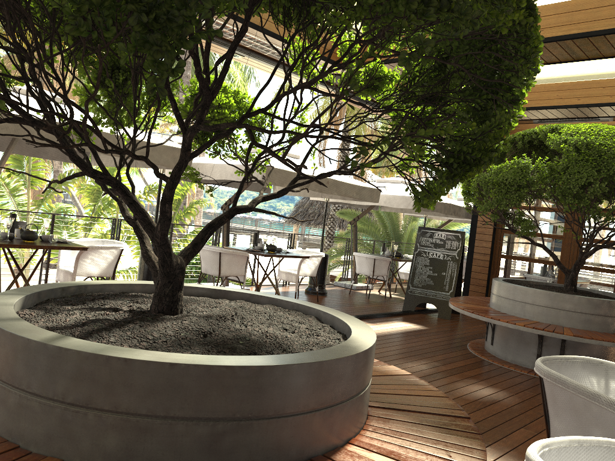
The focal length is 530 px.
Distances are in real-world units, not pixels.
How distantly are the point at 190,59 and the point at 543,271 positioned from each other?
11.0 metres

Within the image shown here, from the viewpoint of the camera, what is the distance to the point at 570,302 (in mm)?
5406

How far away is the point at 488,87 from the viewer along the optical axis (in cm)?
194

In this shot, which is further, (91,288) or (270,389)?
(91,288)

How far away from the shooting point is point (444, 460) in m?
1.88

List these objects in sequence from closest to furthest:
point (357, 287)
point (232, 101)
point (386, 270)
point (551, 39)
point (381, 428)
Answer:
point (381, 428)
point (232, 101)
point (551, 39)
point (386, 270)
point (357, 287)

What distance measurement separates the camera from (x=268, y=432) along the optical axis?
1661mm

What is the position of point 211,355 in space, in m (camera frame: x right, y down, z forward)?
(-0.33, 0.46, 1.81)

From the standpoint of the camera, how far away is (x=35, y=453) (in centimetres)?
158

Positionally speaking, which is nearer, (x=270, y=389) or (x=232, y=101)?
(x=270, y=389)

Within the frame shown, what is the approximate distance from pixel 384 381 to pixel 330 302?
5.90m

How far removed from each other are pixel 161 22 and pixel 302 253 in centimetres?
778

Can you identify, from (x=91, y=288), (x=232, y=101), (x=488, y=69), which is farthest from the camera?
(x=232, y=101)

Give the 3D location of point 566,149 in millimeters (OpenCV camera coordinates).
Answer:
(2458, -671, 5063)

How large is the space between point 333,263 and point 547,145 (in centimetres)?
1177

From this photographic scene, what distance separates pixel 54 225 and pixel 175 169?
11590 millimetres

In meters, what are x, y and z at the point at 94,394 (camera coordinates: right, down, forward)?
(-0.62, 0.51, 1.56)

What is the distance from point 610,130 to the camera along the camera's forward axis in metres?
5.20

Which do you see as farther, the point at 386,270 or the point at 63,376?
the point at 386,270

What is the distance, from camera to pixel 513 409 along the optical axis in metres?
4.22

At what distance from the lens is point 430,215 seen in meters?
12.3

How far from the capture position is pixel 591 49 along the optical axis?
4408 millimetres

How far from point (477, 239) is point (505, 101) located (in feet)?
26.9
